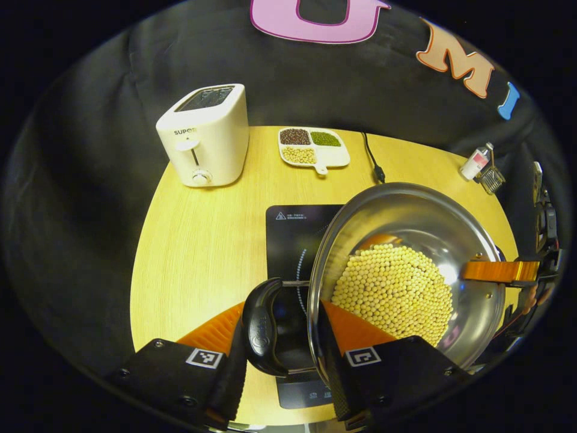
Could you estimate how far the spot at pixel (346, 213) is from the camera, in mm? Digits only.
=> 141
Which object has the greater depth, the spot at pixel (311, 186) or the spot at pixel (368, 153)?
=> spot at pixel (368, 153)
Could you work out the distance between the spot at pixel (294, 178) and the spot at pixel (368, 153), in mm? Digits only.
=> 222
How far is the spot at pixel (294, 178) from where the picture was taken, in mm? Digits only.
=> 347
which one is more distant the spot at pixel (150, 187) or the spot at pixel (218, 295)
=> spot at pixel (150, 187)
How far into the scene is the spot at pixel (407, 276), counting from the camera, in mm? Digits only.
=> 186
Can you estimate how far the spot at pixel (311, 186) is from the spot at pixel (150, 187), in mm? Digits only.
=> 461
